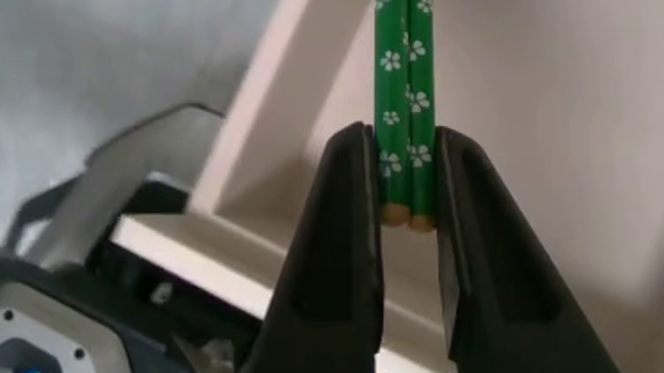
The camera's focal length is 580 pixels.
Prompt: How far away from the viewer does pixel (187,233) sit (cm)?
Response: 37.3 cm.

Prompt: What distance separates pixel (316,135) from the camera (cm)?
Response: 50.3 cm.

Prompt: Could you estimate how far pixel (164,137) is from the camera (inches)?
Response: 28.6 in.

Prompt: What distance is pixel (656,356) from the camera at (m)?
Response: 0.424 m.

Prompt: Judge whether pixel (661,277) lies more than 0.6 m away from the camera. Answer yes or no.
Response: No.

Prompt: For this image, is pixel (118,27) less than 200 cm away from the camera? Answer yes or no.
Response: Yes.

